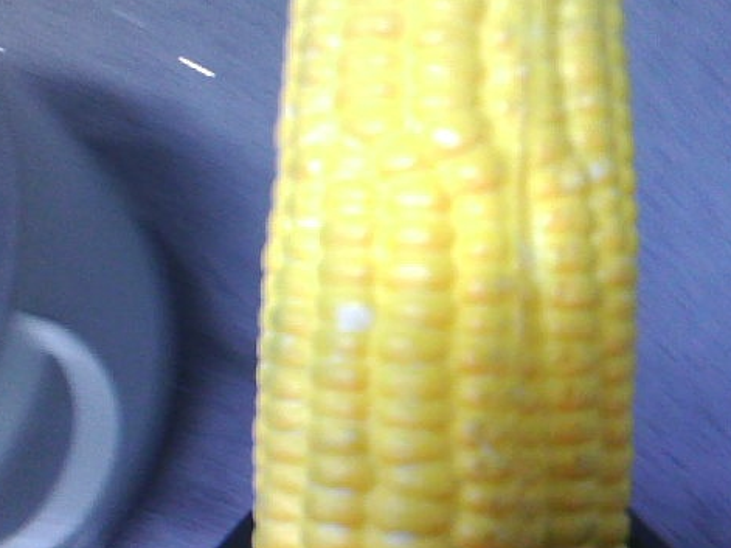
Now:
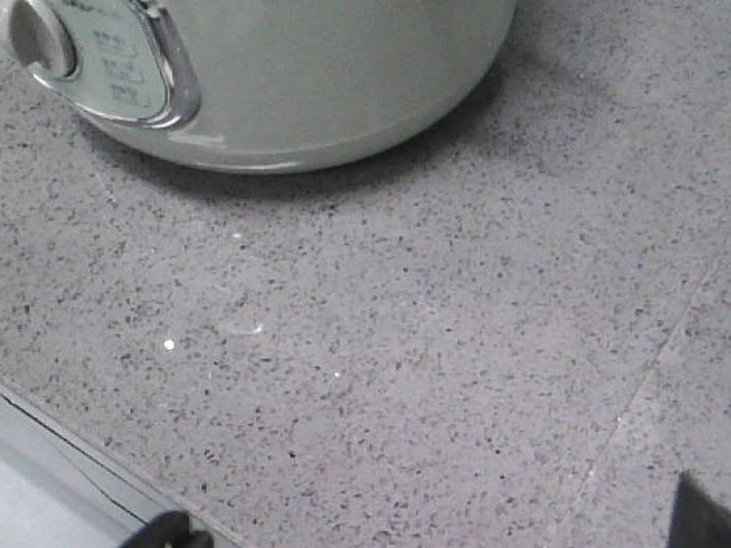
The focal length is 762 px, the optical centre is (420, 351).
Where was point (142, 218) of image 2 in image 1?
out of view
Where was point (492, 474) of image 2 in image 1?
out of view
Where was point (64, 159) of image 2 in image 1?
out of view
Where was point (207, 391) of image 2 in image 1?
out of view
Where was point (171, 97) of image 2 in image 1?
out of view
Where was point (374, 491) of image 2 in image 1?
out of view
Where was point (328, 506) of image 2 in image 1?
out of view
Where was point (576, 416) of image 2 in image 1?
out of view
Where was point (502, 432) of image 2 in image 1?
out of view
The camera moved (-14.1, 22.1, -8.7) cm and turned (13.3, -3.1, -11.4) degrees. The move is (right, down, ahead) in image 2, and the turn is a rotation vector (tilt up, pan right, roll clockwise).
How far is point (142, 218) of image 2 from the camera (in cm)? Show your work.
In image 1: out of view, so can't triangulate
Estimated depth ≈ 36.4 cm
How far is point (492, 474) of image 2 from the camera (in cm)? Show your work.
In image 1: out of view, so can't triangulate
Estimated depth ≈ 29.9 cm
